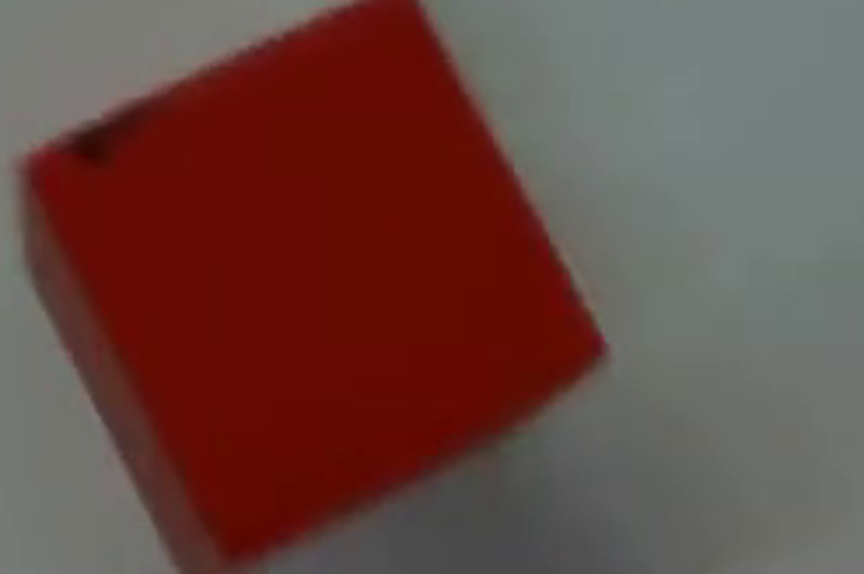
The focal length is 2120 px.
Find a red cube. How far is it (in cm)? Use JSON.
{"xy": [306, 285], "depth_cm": 23.0}
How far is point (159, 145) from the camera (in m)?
0.231
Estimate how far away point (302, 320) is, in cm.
22.9
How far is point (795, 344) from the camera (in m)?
0.290
